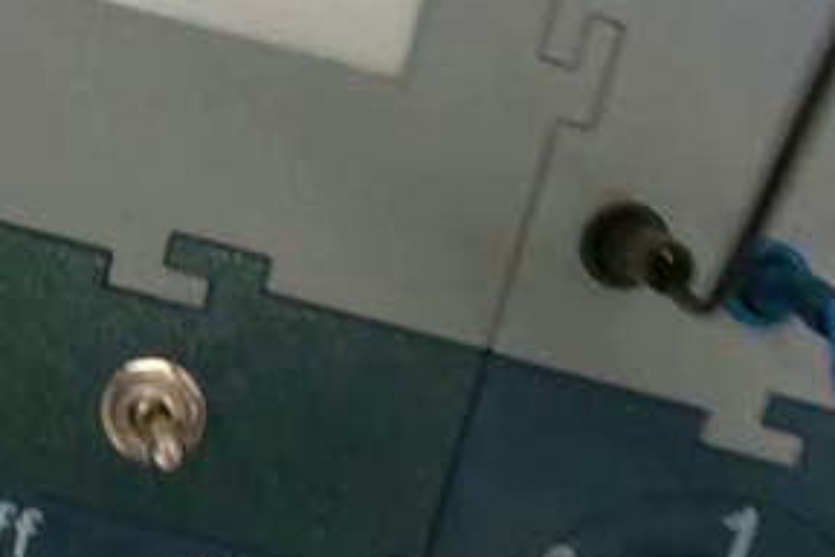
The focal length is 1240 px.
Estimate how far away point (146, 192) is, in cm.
19.7
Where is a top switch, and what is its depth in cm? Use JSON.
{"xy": [152, 413], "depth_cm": 20.3}
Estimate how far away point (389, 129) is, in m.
0.193
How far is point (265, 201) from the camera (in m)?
0.197
